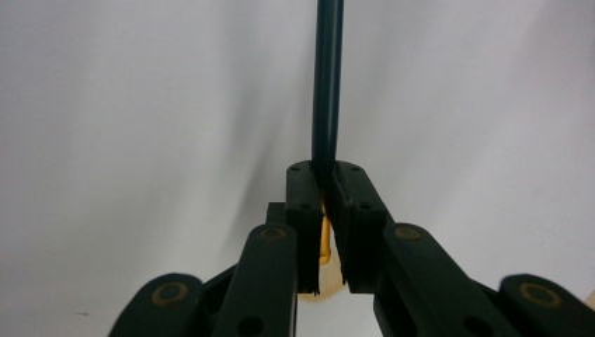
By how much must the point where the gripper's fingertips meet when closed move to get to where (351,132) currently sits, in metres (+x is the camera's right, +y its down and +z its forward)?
(0.017, -0.023, 0.032)

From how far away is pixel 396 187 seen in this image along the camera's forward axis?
0.16 meters

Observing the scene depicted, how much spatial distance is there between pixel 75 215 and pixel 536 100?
233mm

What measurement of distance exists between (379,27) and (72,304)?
0.19m

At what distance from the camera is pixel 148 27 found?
108 millimetres

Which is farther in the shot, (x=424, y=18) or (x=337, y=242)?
(x=424, y=18)

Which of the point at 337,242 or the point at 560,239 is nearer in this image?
the point at 337,242

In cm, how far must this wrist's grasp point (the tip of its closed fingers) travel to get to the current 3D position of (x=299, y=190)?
3.1

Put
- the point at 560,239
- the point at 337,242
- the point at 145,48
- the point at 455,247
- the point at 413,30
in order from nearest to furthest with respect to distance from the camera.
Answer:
1. the point at 337,242
2. the point at 145,48
3. the point at 413,30
4. the point at 455,247
5. the point at 560,239

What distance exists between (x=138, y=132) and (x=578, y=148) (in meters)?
0.24

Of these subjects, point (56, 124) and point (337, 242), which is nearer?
point (337, 242)

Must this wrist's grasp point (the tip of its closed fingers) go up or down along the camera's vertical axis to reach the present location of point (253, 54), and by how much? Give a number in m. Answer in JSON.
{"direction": "up", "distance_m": 0.051}

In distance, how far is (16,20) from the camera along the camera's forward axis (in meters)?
0.10

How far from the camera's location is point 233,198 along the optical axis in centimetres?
14.4

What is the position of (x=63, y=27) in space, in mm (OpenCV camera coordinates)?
(-79, -48, 103)

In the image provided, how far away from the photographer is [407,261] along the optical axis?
0.197 ft

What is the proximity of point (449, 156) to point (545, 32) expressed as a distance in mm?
72

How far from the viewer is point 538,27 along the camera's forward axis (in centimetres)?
14.4

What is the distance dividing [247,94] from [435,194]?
0.12 m

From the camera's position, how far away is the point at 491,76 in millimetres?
150

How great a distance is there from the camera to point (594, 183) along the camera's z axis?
0.20 metres

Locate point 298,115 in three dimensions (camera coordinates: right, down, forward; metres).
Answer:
(0.000, -0.023, 0.135)

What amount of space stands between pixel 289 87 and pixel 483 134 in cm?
11.0

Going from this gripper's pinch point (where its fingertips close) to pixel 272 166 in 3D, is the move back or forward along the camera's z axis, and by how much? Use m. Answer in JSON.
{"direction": "forward", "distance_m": 0.030}

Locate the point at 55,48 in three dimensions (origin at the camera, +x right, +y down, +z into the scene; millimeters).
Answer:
(-83, -41, 105)

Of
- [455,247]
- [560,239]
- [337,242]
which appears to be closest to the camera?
[337,242]

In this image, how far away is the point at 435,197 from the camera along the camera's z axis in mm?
174
